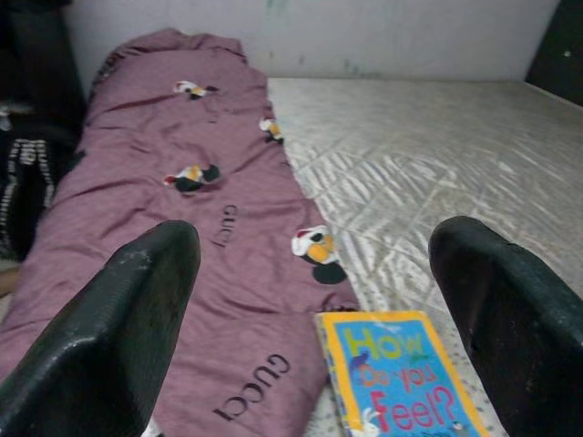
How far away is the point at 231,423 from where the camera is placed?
0.327 m

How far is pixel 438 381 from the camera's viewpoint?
17.19 inches

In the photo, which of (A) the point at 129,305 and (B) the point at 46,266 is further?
(B) the point at 46,266

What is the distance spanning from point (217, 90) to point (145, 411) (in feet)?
3.659

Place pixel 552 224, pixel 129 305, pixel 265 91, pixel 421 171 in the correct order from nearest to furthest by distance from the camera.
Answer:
pixel 129 305
pixel 552 224
pixel 421 171
pixel 265 91

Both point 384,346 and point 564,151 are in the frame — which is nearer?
point 384,346

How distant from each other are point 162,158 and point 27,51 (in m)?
0.470

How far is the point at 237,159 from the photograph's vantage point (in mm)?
787

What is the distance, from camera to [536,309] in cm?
6.3

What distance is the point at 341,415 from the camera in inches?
15.26

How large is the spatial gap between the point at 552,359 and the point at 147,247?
7.6cm

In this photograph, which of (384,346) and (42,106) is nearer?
(384,346)

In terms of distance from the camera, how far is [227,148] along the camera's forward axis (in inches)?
32.28

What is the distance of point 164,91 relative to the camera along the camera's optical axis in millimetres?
1007

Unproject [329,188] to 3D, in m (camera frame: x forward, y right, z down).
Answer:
(0.777, 0.073, -0.065)

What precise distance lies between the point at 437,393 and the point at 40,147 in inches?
40.67

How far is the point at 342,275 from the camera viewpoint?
1.814 feet

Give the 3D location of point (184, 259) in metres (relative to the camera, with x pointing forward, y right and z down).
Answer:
(0.092, -0.027, 0.010)

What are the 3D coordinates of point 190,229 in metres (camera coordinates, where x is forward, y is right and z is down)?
(0.097, -0.027, 0.003)

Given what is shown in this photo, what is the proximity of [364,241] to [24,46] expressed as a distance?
90.8cm

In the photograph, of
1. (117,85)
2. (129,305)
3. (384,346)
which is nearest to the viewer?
(129,305)

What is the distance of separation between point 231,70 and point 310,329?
93.6cm

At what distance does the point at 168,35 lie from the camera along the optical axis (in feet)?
3.816
